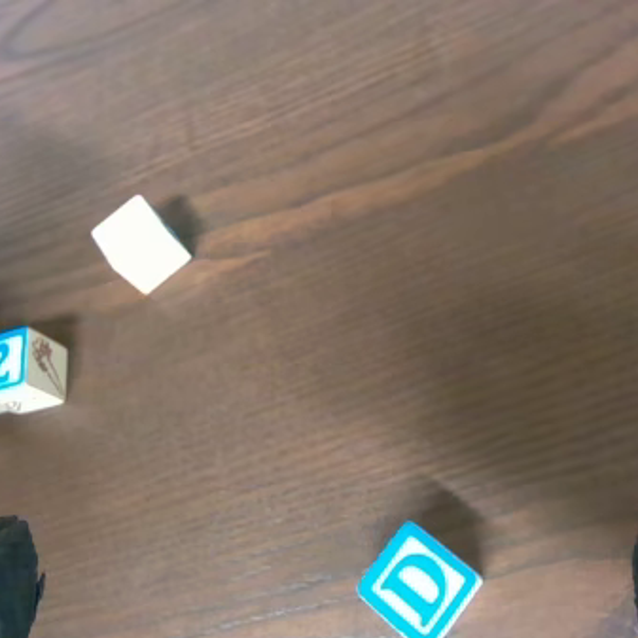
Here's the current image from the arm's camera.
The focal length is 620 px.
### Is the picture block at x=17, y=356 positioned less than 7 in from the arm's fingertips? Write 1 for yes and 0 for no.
0

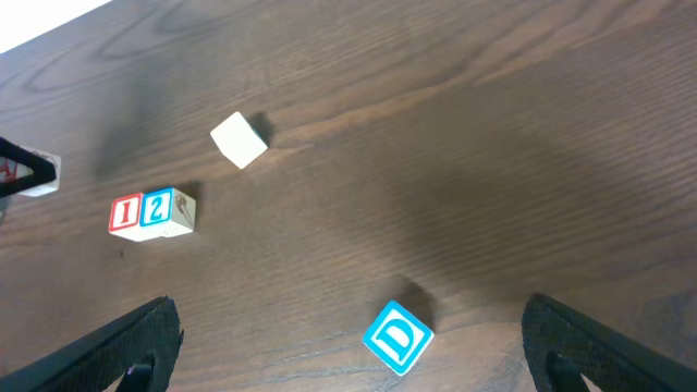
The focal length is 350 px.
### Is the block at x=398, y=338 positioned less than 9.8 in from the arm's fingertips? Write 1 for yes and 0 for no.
1

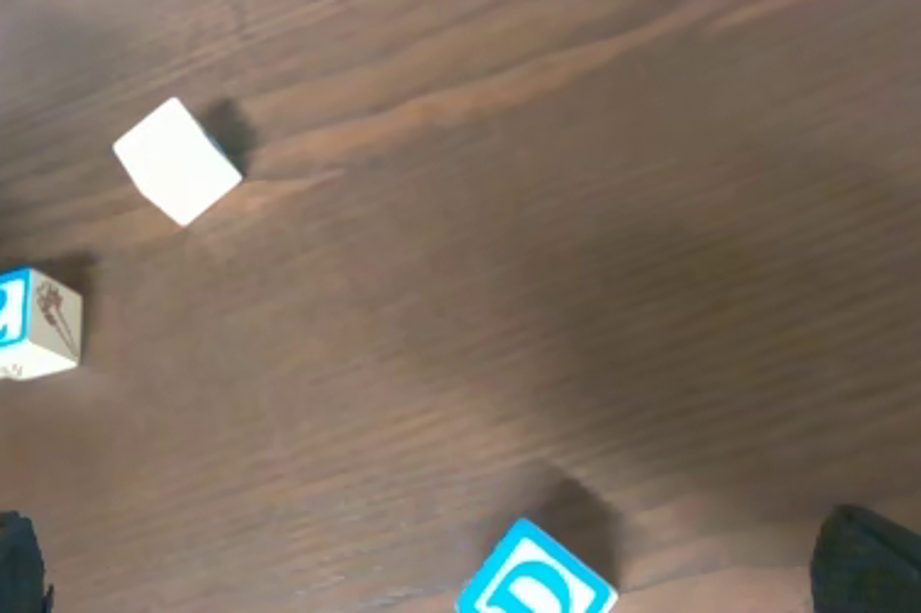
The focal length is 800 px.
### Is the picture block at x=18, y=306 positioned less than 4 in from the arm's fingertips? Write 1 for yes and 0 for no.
0

